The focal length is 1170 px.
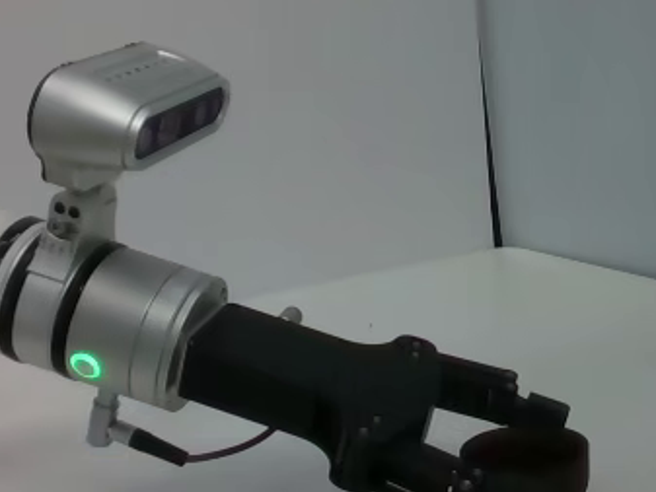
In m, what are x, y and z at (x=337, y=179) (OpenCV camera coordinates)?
(0.008, -0.054, 0.966)

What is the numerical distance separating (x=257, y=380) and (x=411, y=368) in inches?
2.44

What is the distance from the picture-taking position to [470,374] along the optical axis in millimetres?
500

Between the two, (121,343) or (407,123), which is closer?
(121,343)

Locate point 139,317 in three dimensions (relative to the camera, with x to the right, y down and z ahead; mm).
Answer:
(-75, 29, 484)

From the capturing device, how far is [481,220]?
1.033 m

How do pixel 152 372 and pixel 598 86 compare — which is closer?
pixel 152 372

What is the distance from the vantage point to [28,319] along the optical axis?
1.614 feet

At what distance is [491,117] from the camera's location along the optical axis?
101.7 centimetres

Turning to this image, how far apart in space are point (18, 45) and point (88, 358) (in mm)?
416

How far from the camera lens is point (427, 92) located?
0.986 metres

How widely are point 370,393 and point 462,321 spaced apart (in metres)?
0.345

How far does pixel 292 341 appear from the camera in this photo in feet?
1.589

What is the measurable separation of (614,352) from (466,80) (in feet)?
1.221

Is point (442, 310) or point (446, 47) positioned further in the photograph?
point (446, 47)

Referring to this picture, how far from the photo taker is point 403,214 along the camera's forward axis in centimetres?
99.8

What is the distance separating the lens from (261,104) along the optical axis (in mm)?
926
